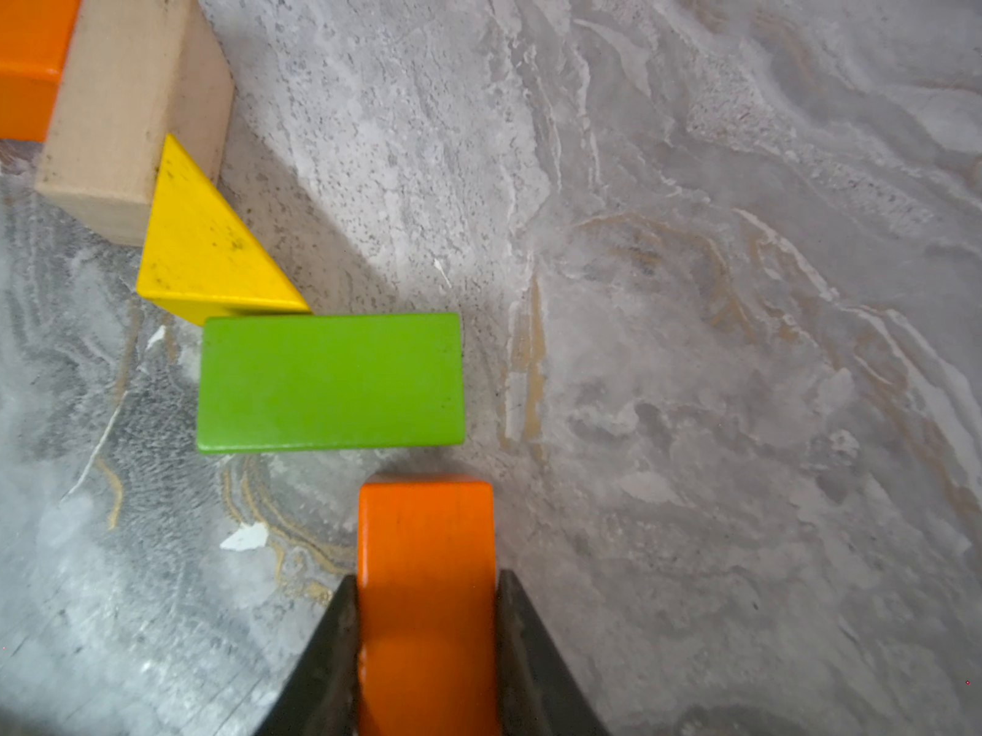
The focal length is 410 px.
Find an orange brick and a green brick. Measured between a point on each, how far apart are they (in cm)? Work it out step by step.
Orange brick: pixel (424, 530), depth ≈ 8.4 cm
Green brick: pixel (309, 381), depth ≈ 9.5 cm
Difference across the image ≈ 3.8 cm
Depth difference = 9.5 − 8.4 = 1.1 cm
Distance = √(difference across the image² + depth difference²) = √(3.8² + 1.1²) = 4.0 cm
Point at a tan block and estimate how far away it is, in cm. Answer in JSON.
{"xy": [145, 75], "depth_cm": 10.7}
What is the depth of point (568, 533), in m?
0.12
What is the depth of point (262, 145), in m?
0.14
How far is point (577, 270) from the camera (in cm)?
13.4
